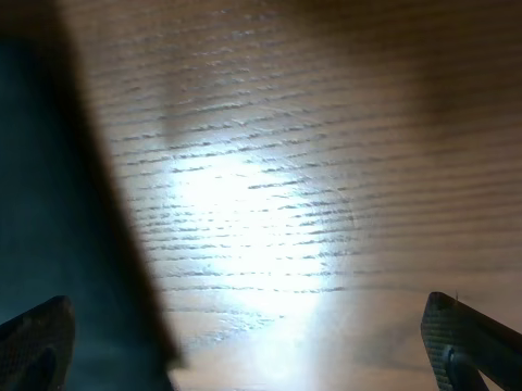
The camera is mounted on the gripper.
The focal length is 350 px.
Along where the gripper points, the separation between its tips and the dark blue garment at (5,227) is 50 millimetres.
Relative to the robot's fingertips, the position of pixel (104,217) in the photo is higher.
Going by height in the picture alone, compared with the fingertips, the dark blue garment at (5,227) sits higher.
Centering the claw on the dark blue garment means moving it 96 millimetres left and 0 millimetres up.
